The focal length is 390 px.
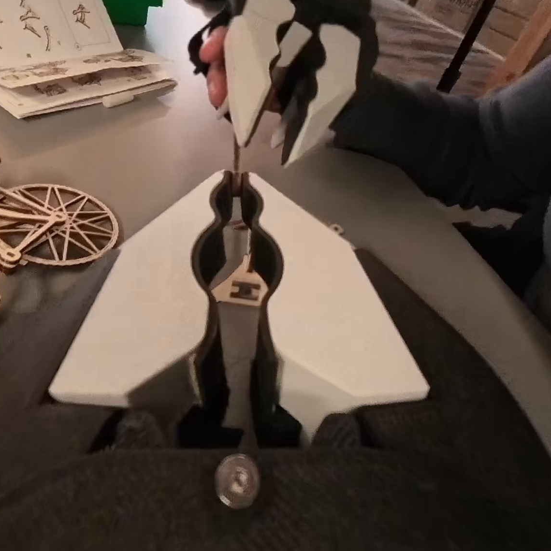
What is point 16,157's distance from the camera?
24.0 centimetres

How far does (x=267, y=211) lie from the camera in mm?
110

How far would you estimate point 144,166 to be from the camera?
266mm

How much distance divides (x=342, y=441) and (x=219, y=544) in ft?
0.073

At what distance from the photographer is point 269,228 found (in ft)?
0.339

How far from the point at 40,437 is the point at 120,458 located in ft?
0.050

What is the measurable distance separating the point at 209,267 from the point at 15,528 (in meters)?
0.061

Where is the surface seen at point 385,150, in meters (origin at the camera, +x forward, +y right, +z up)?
(0.349, 0.098, 0.117)

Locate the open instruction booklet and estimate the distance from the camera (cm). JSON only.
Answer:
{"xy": [30, 37], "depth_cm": 31.5}

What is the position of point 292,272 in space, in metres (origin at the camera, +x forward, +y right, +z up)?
(0.091, 0.003, 0.002)

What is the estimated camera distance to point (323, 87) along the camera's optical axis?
17.3 cm

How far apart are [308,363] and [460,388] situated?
25 mm

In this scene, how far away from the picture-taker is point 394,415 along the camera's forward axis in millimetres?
68

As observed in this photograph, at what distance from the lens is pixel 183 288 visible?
0.085 m

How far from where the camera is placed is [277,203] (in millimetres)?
113
